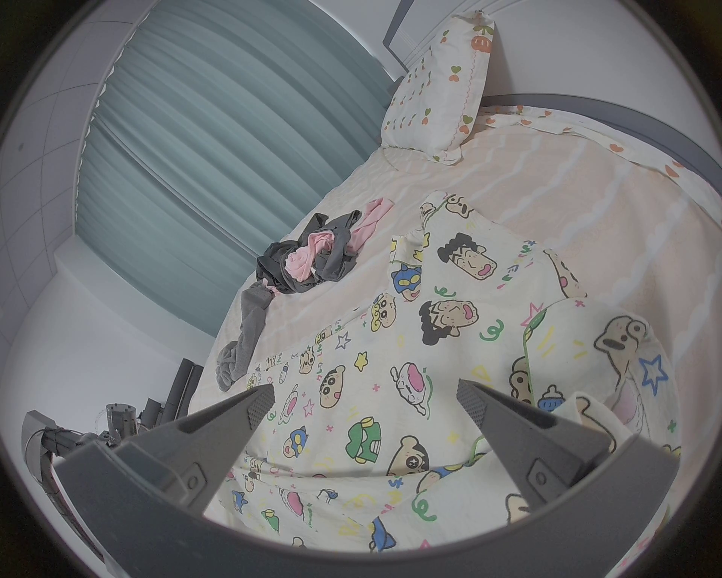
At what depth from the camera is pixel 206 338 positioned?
2147 mm

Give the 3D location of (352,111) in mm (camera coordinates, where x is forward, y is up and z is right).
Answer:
(997, 1160, -54)

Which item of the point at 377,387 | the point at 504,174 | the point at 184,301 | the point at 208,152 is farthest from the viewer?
the point at 184,301

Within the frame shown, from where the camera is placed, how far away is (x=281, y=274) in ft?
1.542

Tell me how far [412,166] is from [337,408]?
0.550m

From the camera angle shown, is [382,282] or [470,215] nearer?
[470,215]

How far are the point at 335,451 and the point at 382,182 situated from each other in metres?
0.604

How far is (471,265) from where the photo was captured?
7.07 inches

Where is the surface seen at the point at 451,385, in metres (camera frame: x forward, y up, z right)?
(0.140, -0.078, 0.074)

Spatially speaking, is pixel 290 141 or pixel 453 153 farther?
pixel 290 141

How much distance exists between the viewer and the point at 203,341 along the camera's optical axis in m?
2.097

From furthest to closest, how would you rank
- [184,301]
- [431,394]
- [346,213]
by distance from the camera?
[184,301] > [346,213] > [431,394]

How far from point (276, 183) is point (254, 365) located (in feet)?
4.215

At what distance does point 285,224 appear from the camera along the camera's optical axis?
1439 mm

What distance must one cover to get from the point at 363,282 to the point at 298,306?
20.0cm

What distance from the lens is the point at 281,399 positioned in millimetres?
289

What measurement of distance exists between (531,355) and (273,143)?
61.23 inches

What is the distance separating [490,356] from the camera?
132 millimetres

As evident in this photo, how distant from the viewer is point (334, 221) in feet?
1.784

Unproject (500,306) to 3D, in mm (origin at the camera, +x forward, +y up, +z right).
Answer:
(148, -14, 122)

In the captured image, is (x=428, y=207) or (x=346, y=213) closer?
(x=428, y=207)

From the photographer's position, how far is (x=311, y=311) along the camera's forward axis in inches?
15.09

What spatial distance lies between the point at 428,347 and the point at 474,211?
0.167 metres
